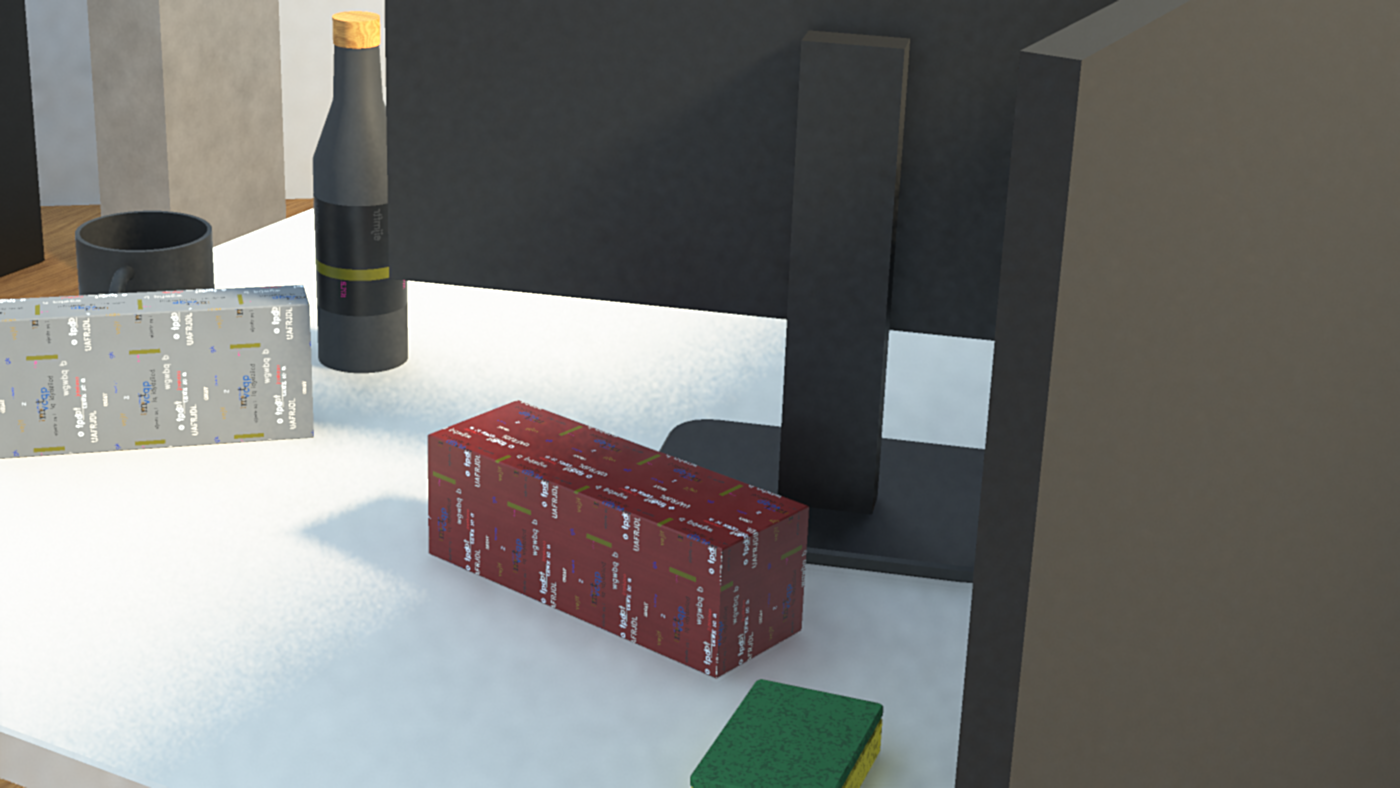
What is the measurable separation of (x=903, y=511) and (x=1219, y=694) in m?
0.28

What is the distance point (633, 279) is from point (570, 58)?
132mm

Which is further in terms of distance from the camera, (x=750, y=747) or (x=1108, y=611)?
(x=750, y=747)

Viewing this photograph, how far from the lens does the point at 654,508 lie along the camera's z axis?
114.7 centimetres

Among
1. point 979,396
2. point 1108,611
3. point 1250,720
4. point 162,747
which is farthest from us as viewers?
point 979,396

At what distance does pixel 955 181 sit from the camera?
124.4 centimetres

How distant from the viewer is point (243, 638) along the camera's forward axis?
3.790 ft

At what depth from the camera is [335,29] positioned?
1432 mm

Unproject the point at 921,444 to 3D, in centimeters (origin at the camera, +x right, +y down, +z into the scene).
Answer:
(13.6, 3.1, 139.4)

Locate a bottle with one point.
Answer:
(356, 213)

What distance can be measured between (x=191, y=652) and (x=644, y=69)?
15.70 inches

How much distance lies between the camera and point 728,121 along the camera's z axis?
125.7 centimetres

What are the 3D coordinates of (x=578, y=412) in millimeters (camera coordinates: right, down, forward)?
(-77, 12, 1448)

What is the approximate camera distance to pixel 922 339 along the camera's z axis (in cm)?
159.3

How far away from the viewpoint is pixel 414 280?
52.37 inches

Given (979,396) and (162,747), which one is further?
(979,396)

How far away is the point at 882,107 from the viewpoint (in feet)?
3.97

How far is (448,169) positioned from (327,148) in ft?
0.59
